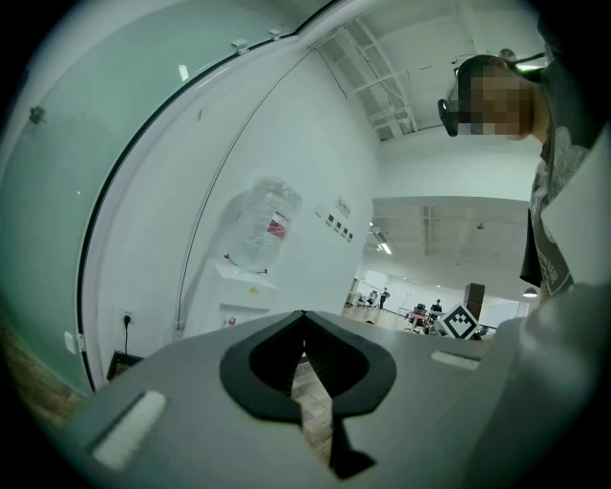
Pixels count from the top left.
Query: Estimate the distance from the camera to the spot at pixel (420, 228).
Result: 3.73 m.
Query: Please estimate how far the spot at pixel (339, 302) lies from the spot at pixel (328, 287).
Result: 0.34 m.
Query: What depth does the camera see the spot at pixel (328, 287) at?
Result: 1.37 m.
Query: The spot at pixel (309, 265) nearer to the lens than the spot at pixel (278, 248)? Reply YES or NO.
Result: NO.
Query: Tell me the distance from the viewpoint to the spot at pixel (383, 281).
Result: 5.01 m.
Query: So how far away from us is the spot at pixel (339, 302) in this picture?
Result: 1.54 m.
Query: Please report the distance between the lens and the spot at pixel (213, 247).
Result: 0.67 m.
